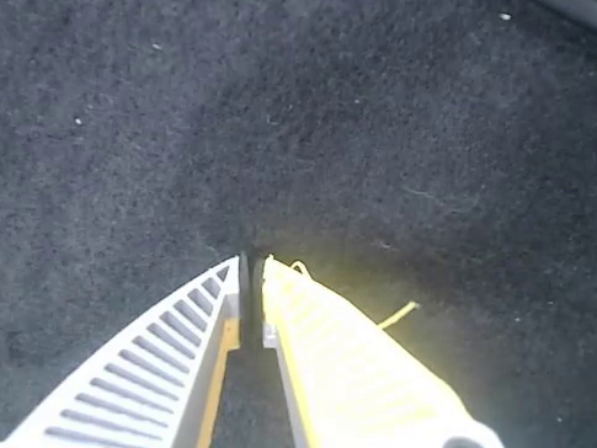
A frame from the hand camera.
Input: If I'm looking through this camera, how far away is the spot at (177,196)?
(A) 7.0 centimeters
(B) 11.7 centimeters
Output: B
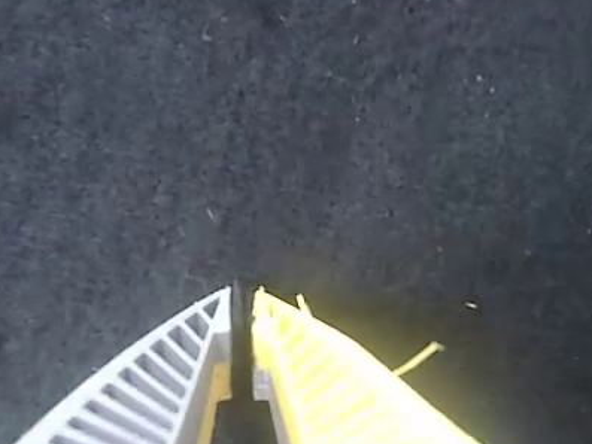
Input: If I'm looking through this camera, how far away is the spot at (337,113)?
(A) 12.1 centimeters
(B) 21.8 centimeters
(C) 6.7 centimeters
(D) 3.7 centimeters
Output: A
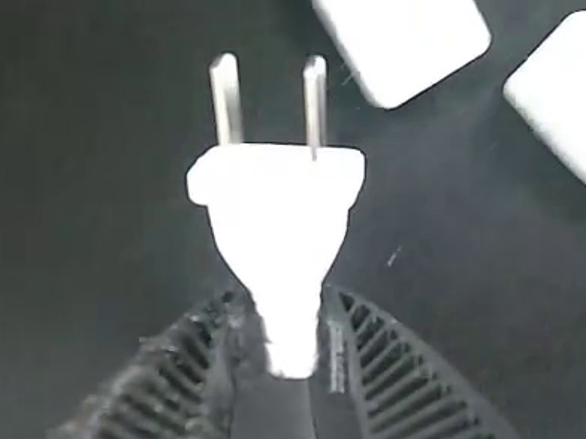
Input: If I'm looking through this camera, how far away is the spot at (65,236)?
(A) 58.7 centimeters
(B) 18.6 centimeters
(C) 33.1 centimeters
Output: B
